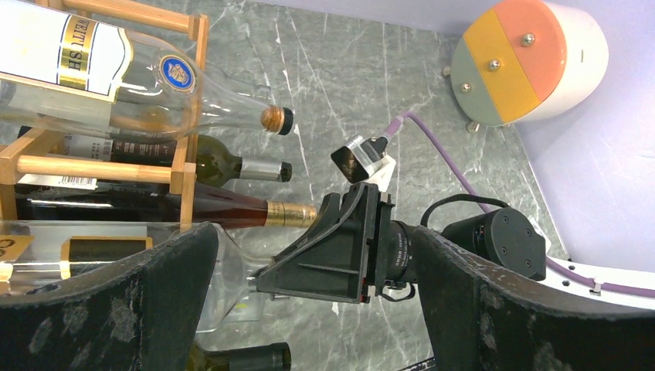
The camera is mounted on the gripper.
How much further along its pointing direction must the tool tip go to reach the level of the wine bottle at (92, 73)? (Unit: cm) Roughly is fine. 12
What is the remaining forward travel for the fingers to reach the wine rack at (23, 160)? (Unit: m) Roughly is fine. 0.07
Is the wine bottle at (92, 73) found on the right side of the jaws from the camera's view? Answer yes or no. No.
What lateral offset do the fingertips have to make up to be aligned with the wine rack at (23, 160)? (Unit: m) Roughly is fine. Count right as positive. -0.20
